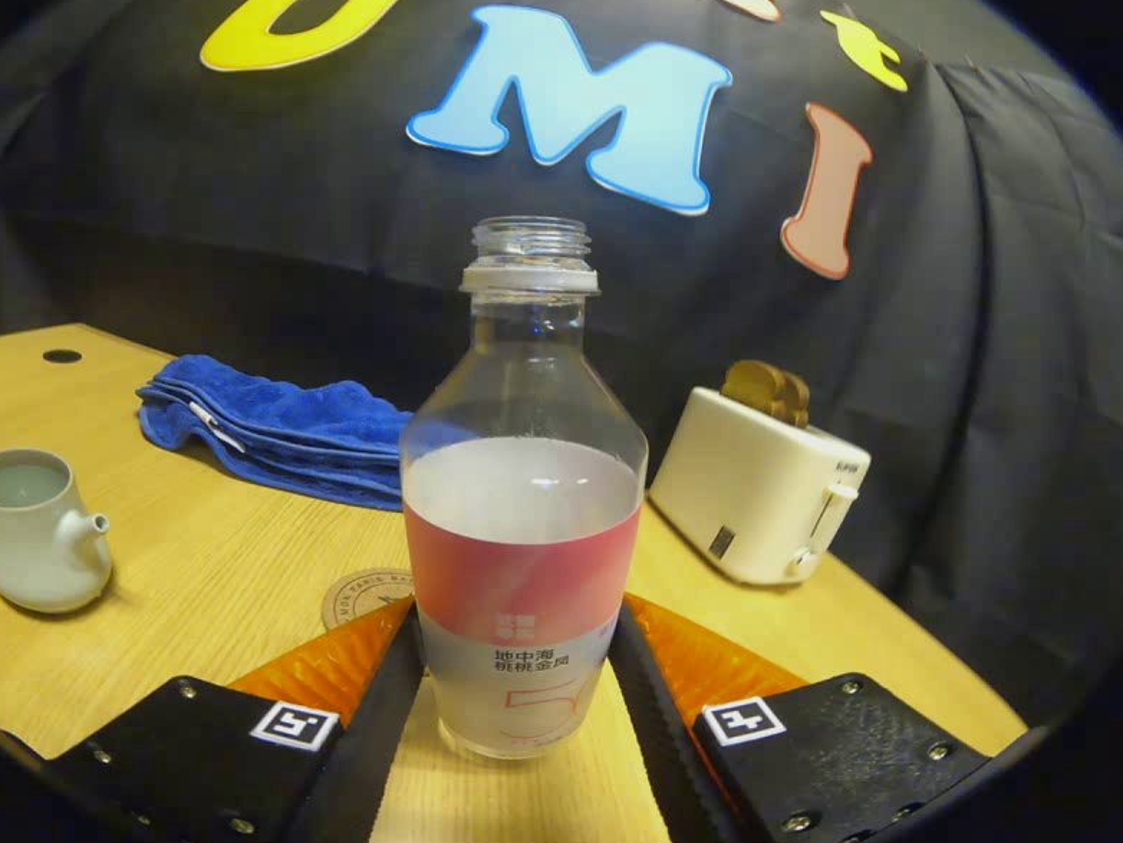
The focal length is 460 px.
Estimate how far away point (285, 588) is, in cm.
21.4
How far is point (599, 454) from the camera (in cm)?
9.1
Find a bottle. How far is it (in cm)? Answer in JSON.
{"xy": [520, 438], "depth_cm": 8.9}
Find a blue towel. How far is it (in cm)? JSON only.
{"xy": [297, 438], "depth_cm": 32.1}
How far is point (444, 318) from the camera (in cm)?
46.2
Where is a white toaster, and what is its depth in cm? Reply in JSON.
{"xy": [757, 484], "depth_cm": 33.0}
